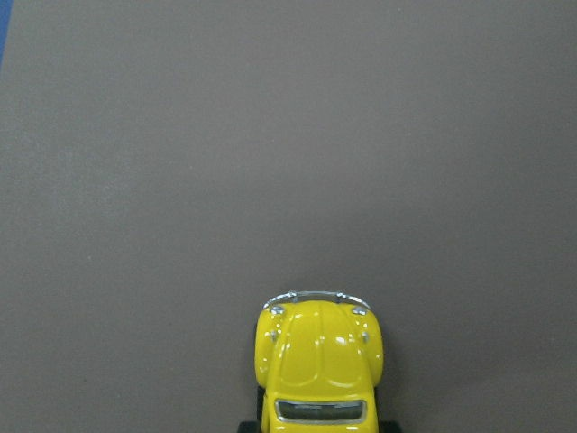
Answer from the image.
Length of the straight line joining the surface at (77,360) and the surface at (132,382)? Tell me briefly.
distance from the surface at (77,360) to the surface at (132,382) is roughly 25 millimeters
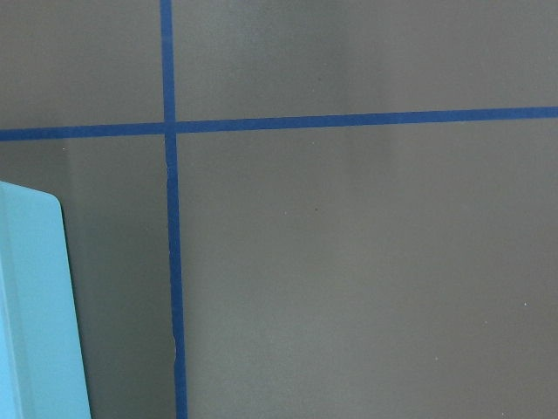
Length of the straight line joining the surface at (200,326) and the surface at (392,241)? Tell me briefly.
distance from the surface at (200,326) to the surface at (392,241) is roughly 187 millimeters
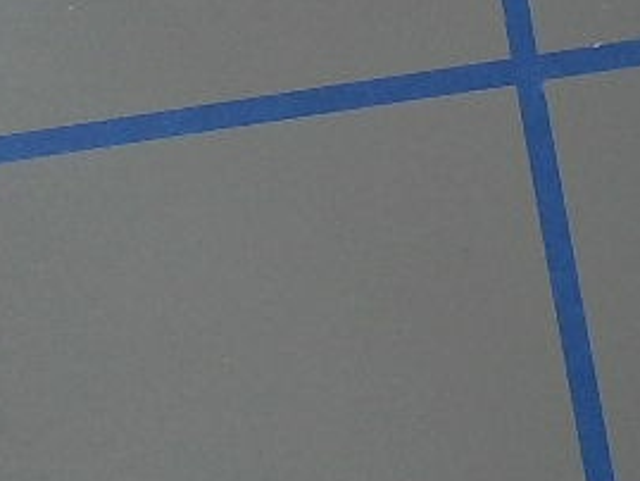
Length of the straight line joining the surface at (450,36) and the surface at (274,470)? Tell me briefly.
distance from the surface at (450,36) to the surface at (274,470) is roughly 167 millimeters
